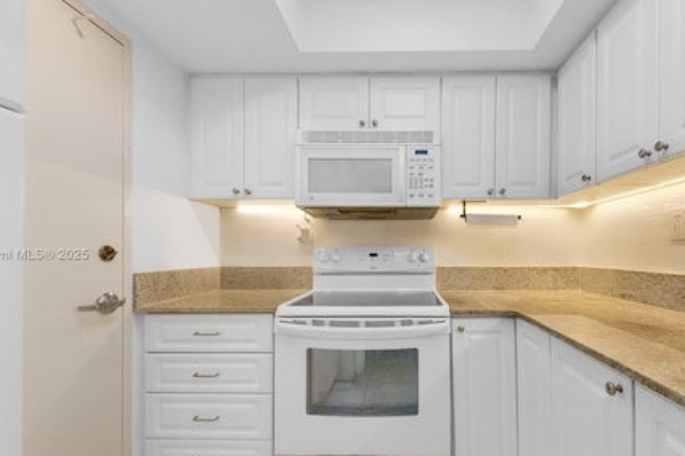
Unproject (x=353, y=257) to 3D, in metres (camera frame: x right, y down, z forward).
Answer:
(0.09, 0.18, 2.20)

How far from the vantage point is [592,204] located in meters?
1.99

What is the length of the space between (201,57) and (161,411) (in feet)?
5.56

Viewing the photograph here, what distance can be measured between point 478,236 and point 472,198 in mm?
353

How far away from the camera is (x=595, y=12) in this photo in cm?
142

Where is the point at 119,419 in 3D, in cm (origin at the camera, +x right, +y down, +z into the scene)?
(-91, 81, 168)

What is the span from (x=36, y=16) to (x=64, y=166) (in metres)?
0.47

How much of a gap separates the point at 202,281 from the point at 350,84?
4.50ft

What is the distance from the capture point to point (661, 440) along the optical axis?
636 millimetres

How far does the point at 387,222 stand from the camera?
2.27 meters

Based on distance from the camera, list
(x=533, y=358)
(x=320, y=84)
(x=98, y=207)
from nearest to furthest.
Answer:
(x=533, y=358)
(x=98, y=207)
(x=320, y=84)

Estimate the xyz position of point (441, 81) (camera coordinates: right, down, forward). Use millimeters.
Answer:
(548, -767, 1994)

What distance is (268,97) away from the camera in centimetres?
215

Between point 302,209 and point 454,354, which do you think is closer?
point 454,354

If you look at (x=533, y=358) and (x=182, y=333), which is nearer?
(x=533, y=358)

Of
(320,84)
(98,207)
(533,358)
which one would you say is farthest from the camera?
(320,84)

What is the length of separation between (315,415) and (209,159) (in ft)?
4.72

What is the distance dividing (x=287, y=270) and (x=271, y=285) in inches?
5.2

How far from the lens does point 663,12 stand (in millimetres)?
1061

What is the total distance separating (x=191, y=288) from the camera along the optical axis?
7.12 feet

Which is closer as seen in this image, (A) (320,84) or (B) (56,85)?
(B) (56,85)

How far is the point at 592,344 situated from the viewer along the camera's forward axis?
88cm

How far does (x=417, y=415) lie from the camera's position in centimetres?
153
